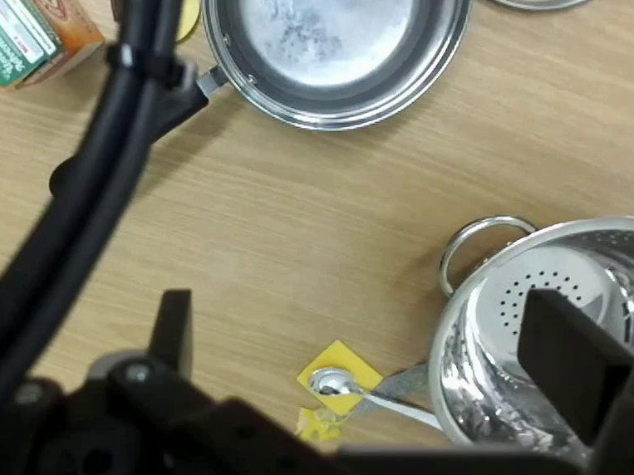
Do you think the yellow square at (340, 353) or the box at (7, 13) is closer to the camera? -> box
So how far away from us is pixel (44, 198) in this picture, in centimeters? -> 54.6
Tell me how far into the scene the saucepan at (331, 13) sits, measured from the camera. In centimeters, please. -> 49.8
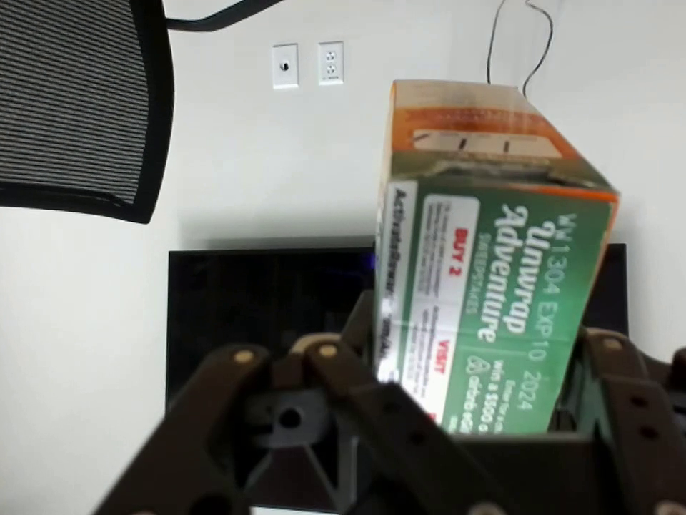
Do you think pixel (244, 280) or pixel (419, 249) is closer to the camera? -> pixel (419, 249)
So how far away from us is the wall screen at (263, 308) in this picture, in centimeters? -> 147.4
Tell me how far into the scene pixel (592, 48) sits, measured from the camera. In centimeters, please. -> 131.3
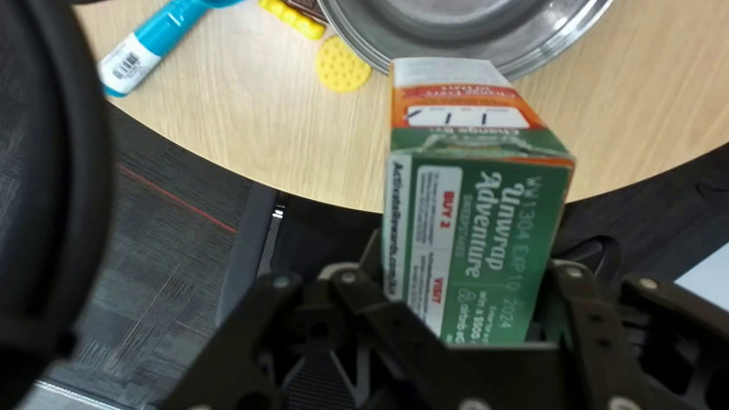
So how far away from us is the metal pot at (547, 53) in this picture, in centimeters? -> 32.2
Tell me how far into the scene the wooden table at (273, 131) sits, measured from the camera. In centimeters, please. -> 38.1
